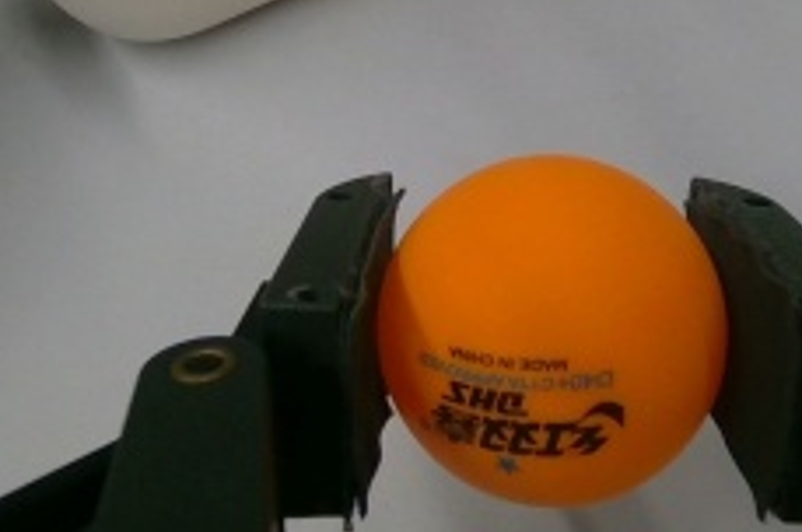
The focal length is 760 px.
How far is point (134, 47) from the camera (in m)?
0.21
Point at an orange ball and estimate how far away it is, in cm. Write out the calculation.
Location: (551, 302)
Edges: (429, 207), (677, 454)
Size in pixels = sqrt((677 - 429)**2 + (454 - 207)**2) = 350 px
Actual size ~ 3.5 cm
Distance = focal length * actual size / size in pixels = 760 * 3.5 / 350 = 7.6 cm
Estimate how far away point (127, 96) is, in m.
0.20
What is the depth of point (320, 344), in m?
0.07
